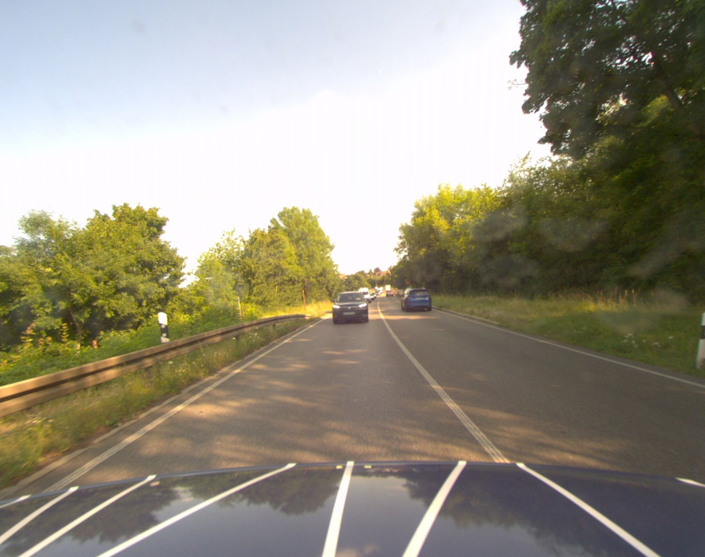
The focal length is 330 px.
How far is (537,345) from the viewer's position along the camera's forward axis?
947 cm

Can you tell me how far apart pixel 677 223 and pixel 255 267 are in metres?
30.6

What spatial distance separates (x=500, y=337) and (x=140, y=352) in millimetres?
10684

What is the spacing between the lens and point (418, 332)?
1294cm

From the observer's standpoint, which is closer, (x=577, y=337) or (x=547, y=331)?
(x=577, y=337)

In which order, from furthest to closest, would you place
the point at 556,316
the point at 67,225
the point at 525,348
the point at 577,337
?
the point at 67,225 → the point at 556,316 → the point at 577,337 → the point at 525,348

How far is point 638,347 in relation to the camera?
26.0ft

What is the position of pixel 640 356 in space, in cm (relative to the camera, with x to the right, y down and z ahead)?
(627, 170, 714)

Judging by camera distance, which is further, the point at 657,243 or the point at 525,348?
the point at 657,243

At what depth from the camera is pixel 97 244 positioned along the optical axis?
15658 millimetres

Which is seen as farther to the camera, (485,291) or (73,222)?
(485,291)

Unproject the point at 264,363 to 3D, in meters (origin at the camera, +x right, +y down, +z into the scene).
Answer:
(-2.21, 2.14, 8.21)

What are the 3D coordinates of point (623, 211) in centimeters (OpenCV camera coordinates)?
(944, -231, 1169)

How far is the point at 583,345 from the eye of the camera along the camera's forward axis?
853 centimetres

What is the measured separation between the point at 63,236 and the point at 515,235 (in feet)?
95.9

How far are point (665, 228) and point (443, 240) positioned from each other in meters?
25.2

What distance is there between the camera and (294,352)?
958cm

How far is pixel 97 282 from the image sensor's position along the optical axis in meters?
14.4

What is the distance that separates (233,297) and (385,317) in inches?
666

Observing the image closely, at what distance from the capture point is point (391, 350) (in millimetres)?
9138

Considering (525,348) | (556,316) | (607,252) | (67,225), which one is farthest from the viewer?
(607,252)

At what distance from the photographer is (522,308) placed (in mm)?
16448

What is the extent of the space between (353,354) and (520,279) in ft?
93.7
